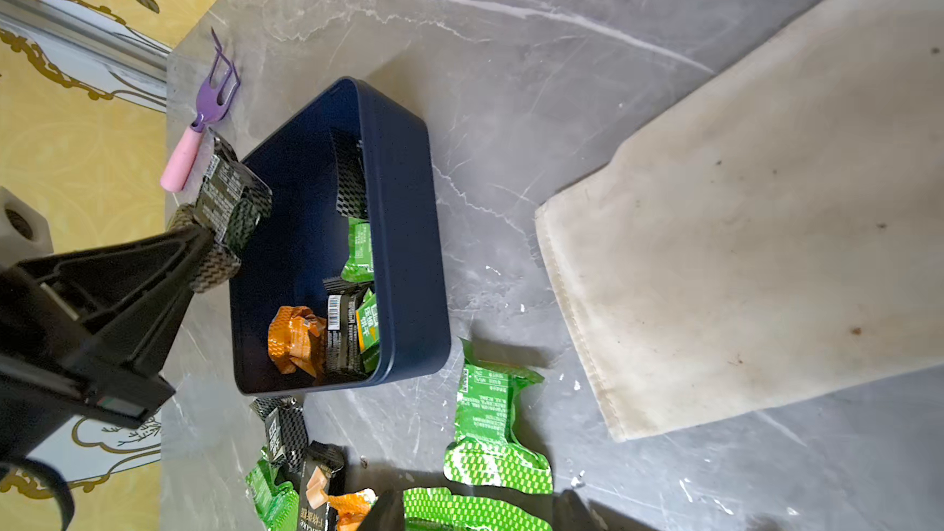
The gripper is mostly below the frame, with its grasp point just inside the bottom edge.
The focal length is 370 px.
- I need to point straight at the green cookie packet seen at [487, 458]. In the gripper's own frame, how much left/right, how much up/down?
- 10 millimetres right, then 95 millimetres down
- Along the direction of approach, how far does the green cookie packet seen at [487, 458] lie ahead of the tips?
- ~100 millimetres
